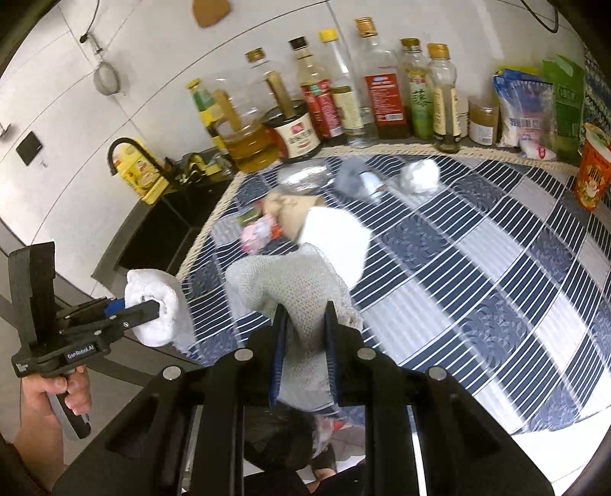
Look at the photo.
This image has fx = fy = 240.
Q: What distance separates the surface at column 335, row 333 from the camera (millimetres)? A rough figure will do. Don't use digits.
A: ninety-two millimetres
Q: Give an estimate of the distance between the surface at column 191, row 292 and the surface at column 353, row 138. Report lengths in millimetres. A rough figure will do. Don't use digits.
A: four hundred ten millimetres
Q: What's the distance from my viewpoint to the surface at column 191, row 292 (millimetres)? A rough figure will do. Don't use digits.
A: three hundred sixty-seven millimetres
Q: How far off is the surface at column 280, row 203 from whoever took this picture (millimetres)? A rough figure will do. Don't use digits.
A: three hundred twenty-nine millimetres
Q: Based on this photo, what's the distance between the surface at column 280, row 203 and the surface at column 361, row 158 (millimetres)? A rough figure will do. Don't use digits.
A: one hundred ninety-three millimetres
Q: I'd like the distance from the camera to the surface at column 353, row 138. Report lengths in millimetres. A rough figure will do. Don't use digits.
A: four hundred nine millimetres
